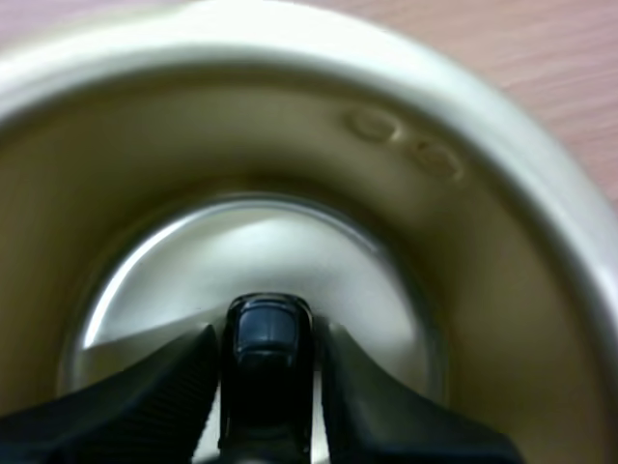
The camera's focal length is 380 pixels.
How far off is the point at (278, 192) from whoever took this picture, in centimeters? 12.9 cm
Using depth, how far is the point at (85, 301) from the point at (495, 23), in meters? 0.177 m
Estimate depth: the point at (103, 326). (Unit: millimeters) 127 mm
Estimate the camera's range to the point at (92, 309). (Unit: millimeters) 126 mm
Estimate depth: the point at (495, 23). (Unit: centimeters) 13.8 cm
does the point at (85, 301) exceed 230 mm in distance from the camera no
